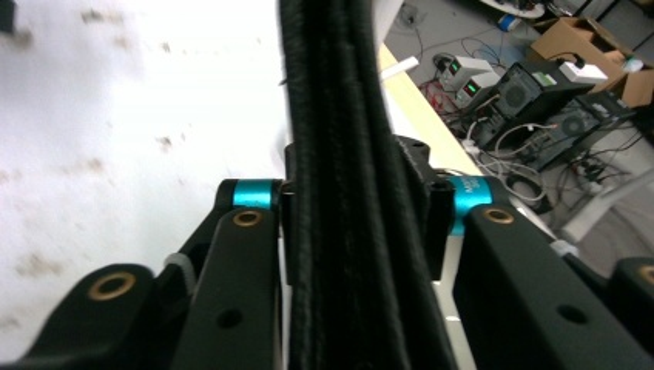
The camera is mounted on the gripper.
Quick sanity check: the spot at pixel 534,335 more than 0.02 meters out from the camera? yep
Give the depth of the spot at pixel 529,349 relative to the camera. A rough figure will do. Looks like 5 centimeters.
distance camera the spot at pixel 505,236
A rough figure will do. Its depth is about 7 centimeters.
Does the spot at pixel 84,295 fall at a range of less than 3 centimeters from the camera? nope
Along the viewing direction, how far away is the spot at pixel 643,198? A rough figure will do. I'd estimate 166 centimeters.
